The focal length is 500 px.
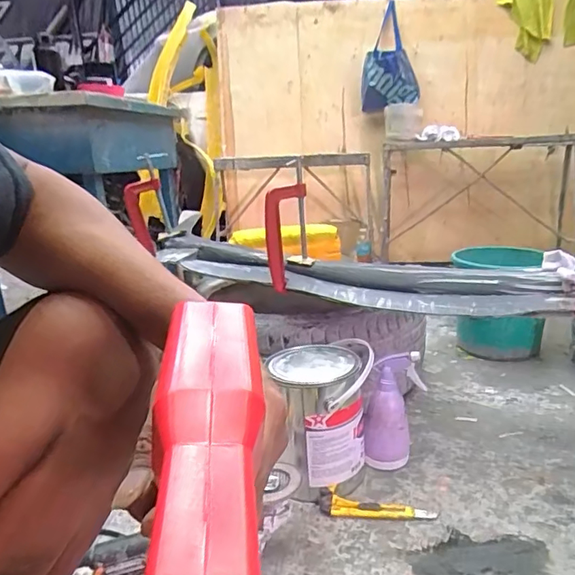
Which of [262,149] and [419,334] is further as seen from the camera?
[262,149]

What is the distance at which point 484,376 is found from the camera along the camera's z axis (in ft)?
3.938

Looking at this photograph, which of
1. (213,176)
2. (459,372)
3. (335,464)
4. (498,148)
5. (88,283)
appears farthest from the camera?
(213,176)

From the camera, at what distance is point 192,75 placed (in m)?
2.728

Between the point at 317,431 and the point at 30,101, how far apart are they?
130.5cm

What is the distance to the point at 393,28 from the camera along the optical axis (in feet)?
7.380

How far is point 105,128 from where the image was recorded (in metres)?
1.649

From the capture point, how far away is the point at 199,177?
2.582 metres

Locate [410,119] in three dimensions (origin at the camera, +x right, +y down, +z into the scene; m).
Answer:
(0.555, -0.751, 2.187)

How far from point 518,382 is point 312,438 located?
2.155 feet

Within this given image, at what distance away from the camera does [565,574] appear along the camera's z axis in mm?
601

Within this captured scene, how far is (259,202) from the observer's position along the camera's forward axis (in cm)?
249.8

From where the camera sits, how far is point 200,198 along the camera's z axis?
2527 mm

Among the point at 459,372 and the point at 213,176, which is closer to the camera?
the point at 459,372

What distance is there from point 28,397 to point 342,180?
82.79 inches

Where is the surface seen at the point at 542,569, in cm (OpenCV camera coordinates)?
(33.6, 37.1, 60.8)

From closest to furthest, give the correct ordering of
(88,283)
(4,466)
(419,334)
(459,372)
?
(4,466) < (88,283) < (419,334) < (459,372)

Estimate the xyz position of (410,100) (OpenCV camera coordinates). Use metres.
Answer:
(0.573, -0.855, 2.246)

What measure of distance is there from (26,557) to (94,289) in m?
0.181

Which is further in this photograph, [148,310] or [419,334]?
[419,334]

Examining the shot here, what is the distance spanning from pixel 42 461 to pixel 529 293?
0.730 metres

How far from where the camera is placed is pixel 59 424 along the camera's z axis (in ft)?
1.137

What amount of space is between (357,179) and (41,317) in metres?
2.046
